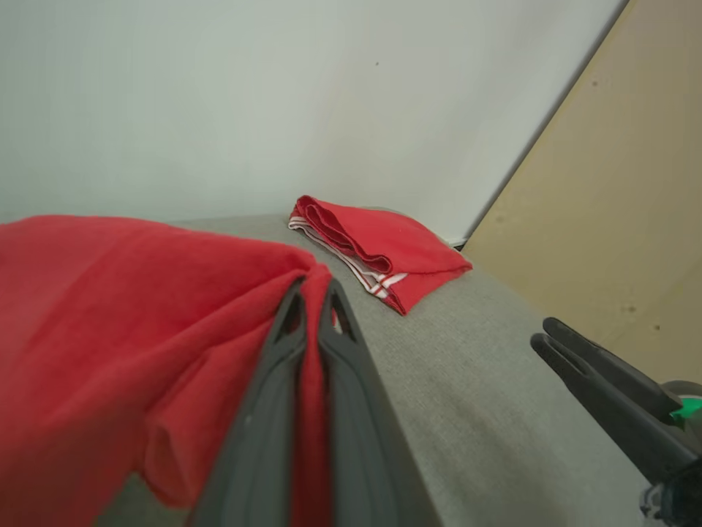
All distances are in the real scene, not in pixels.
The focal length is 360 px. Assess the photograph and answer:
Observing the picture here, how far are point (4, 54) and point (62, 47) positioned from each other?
0.161ft

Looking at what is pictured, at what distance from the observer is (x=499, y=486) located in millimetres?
252

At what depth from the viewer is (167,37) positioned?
0.358 m

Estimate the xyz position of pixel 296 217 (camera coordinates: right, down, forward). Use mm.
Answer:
(-65, -55, 419)

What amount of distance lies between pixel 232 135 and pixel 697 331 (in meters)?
1.031

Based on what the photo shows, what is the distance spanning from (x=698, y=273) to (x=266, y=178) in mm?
932

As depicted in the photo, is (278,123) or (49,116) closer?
(49,116)

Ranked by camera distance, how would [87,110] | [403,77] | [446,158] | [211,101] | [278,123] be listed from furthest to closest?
[446,158] > [403,77] > [278,123] > [211,101] > [87,110]

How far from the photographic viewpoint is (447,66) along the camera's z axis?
2.313ft

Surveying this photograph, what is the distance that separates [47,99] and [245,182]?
0.890 feet

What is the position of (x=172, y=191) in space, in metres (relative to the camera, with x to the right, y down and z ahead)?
(-0.247, -0.102, 0.466)

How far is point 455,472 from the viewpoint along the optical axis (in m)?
0.240

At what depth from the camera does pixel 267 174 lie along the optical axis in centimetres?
56.5

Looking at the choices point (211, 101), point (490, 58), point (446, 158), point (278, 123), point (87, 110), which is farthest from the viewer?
point (446, 158)

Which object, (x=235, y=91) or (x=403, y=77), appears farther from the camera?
(x=403, y=77)

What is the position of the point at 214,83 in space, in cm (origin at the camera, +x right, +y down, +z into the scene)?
(-16.8, -22.5, 42.3)

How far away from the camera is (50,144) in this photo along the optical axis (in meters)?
0.333

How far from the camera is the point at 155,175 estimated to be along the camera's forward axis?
1.431 feet

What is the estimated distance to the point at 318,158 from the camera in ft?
2.030

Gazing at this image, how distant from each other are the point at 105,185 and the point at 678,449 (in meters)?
0.535

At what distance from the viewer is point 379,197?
0.812 metres

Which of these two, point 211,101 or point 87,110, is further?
point 211,101

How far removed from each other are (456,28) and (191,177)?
21.36 inches
